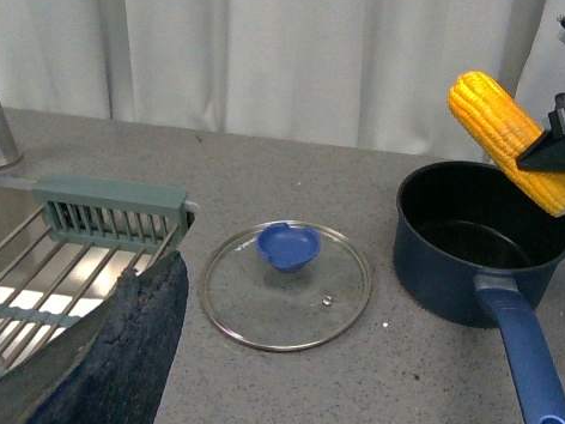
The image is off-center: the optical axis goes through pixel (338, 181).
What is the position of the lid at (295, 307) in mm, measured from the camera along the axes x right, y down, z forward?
(-41, 118, 454)

